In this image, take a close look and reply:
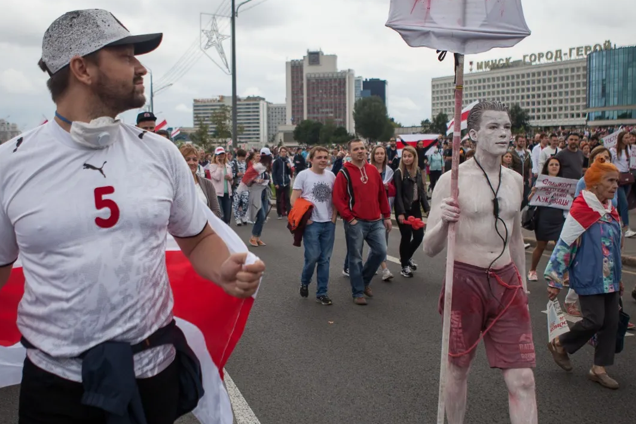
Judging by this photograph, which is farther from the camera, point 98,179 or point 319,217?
point 319,217

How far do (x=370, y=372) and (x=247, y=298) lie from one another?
110 inches

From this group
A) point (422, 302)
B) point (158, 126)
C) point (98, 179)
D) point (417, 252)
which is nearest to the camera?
point (98, 179)

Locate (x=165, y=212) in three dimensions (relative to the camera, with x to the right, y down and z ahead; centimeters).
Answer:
(-51, 0, 196)

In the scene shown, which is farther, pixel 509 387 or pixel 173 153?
pixel 509 387

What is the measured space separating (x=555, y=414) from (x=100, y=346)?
11.5ft

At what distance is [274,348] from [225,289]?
371 centimetres

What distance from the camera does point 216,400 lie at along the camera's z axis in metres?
2.31

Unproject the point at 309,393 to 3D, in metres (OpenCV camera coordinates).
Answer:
(-0.06, 1.40, 4.55)

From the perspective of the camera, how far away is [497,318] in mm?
3421

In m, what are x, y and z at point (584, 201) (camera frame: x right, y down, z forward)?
(2.14, -0.08, 4.81)

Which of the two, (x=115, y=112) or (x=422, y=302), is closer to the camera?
(x=115, y=112)

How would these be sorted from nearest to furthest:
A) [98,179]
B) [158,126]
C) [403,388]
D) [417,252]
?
1. [98,179]
2. [403,388]
3. [417,252]
4. [158,126]

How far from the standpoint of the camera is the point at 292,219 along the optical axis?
24.4 feet

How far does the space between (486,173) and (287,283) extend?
531 centimetres

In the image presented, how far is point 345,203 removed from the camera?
7539 mm

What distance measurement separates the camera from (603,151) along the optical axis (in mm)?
5966

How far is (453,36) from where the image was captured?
11.0 feet

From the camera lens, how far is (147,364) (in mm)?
1886

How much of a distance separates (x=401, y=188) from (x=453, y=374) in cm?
593

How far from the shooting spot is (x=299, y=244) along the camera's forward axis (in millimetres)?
7611

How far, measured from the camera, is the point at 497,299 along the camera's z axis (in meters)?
3.45

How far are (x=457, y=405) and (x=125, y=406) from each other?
234 cm
